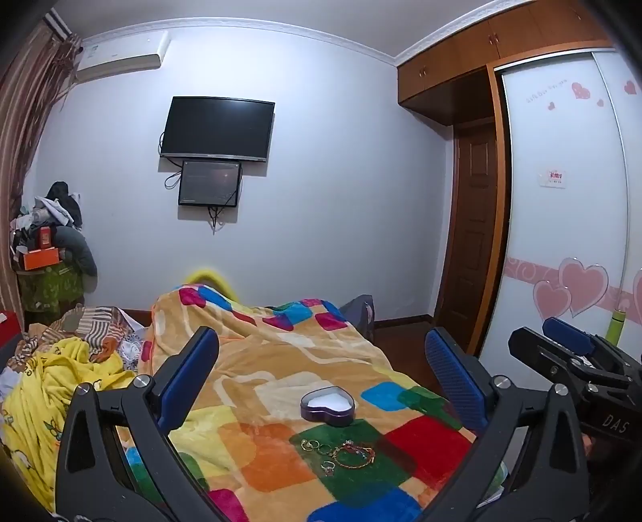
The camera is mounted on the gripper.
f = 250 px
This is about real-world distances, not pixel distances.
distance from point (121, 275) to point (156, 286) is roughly 0.3 meters
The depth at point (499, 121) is 1.0 meters.
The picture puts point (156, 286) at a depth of 1.5 meters.
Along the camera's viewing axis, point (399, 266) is 2.2 meters out.
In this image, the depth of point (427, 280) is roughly 2.3 meters.
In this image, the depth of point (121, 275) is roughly 1.3 meters.
